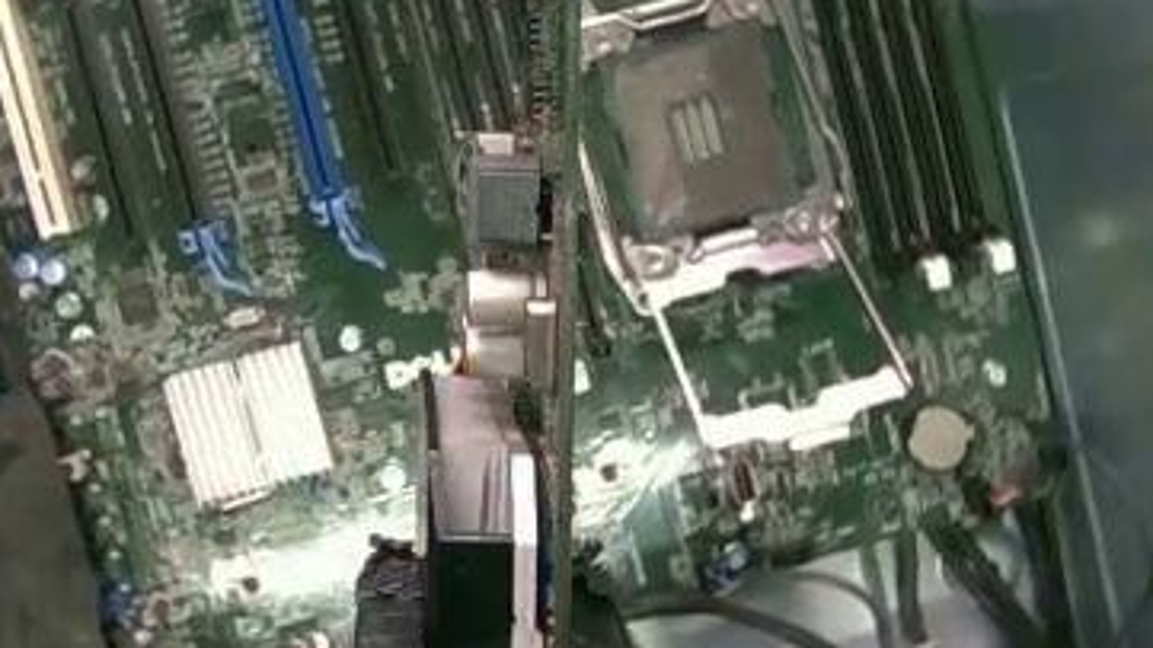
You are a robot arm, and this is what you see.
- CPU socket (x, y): 717,135
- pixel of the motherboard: 273,135
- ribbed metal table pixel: not in this picture
